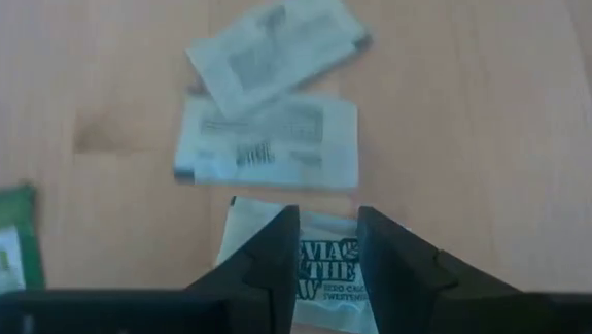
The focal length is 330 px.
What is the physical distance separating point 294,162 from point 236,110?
2.8cm

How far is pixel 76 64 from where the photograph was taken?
122 millimetres

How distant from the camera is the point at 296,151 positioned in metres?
0.116

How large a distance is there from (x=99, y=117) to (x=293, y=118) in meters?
0.069

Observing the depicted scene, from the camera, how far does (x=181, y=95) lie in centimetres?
12.0

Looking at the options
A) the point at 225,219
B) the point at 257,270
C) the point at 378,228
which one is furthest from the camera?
the point at 225,219

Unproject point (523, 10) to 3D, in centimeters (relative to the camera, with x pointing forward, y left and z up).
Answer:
(13.0, -9.0, 6.1)

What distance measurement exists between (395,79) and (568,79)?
0.066 metres

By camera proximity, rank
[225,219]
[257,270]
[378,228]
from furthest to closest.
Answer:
[225,219], [378,228], [257,270]

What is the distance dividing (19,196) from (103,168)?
28 millimetres

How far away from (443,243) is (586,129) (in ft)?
0.228

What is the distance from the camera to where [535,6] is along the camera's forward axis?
0.130 metres

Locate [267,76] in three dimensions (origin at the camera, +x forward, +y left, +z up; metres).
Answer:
(0.122, 0.011, 0.033)

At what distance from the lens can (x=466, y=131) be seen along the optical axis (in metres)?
0.118

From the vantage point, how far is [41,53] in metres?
0.122

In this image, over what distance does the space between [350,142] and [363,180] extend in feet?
0.046

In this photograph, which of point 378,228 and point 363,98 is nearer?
point 378,228

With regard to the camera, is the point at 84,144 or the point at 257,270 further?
the point at 84,144

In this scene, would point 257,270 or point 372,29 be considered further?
point 372,29

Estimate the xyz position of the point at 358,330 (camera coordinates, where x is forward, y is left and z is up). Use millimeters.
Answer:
(101, -19, -51)

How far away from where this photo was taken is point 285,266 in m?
0.069

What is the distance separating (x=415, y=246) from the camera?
0.076 metres

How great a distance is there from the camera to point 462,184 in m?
0.114
